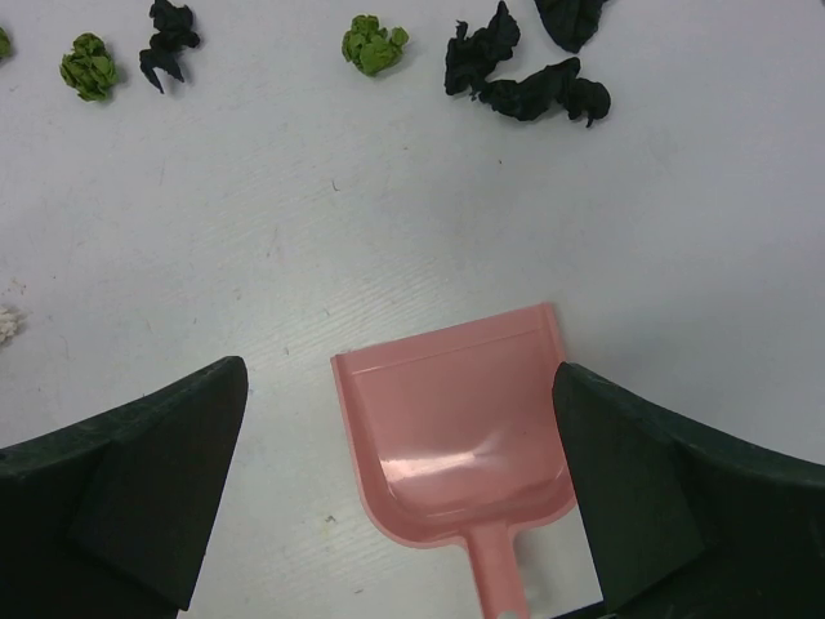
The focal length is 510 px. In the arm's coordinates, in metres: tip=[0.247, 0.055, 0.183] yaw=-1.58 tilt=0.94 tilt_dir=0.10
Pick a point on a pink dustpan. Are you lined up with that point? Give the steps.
Pink dustpan: pixel (447, 409)
Spot straight below the gripper: (445, 353)
Offset right in the image ≈ 0.001 m
Offset up in the image ≈ -0.037 m
Image right, in the arm's axes = (cos(yaw), sin(yaw)) = (cos(-1.58), sin(-1.58)) = (-0.009, -1.000)
Image up, in the arm's axes = (-sin(yaw), cos(yaw)) = (1.000, -0.009)
Move = offset right × image right + offset up × image up = 0.001 × (-0.009, -1.000) + (-0.037) × (1.000, -0.009) = (-0.037, -0.001) m
New position = tip + move = (0.247, 0.055) + (-0.037, -0.001) = (0.210, 0.054) m
Length of the move = √((-0.037)² + (-0.001)²) = 0.037 m
Lined up (within 0.02 m)? 0.037 ≥ 0.02, so no
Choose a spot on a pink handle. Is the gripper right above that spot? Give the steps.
Pink handle: pixel (496, 574)
Spot straight below the gripper: (445, 353)
Offset right in the image ≈ 0.032 m
Offset up in the image ≈ -0.126 m
Image right, in the arm's axes = (cos(yaw), sin(yaw)) = (cos(-1.58), sin(-1.58)) = (-0.009, -1.000)
Image up, in the arm's axes = (-sin(yaw), cos(yaw)) = (1.000, -0.009)
Move = offset right × image right + offset up × image up = 0.032 × (-0.009, -1.000) + (-0.126) × (1.000, -0.009) = (-0.126, -0.031) m
New position = tip + move = (0.247, 0.055) + (-0.126, -0.031) = (0.121, 0.024) m
Length of the move = √((-0.126)² + (-0.031)²) = 0.130 m
Lined up (within 0.02 m)? 0.130 ≥ 0.02, so no
